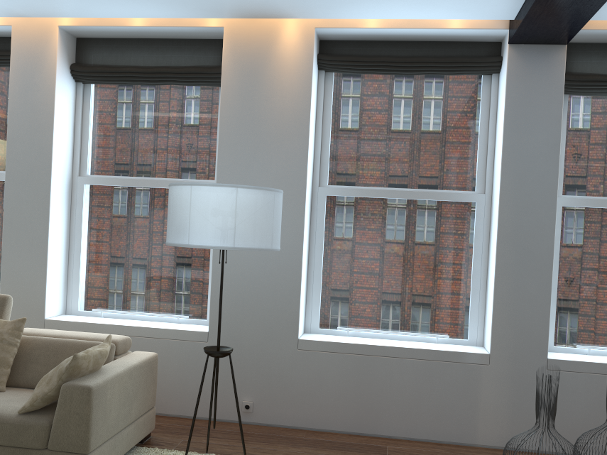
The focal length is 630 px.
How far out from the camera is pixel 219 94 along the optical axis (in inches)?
204

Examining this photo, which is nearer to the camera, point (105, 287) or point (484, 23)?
point (484, 23)

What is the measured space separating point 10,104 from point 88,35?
2.77 feet

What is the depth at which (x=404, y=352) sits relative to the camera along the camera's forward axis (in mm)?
4594

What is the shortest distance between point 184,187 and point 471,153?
7.88 ft

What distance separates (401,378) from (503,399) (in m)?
0.73

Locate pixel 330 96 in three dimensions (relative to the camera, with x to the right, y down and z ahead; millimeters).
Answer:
(215, -1049, 5060)

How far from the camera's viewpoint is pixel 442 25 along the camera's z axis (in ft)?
15.0

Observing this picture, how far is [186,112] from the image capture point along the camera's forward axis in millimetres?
5228

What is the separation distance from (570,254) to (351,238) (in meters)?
1.65

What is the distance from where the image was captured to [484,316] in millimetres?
4839

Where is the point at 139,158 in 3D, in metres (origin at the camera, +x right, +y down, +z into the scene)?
(-1.37, -0.58, 5.28)

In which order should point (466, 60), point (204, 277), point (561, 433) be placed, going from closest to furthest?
1. point (561, 433)
2. point (466, 60)
3. point (204, 277)

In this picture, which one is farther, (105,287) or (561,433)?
(105,287)

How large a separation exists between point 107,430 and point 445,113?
3.33 meters

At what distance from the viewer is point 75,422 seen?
338 cm

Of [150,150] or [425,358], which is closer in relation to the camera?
[425,358]

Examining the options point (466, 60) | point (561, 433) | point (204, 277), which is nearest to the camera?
point (561, 433)

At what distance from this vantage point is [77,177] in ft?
17.4

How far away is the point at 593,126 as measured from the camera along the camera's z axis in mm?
4789

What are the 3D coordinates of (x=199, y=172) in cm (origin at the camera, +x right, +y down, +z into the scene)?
(-86, -45, 521)

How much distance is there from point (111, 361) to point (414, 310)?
2298mm

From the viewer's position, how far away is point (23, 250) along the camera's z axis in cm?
501
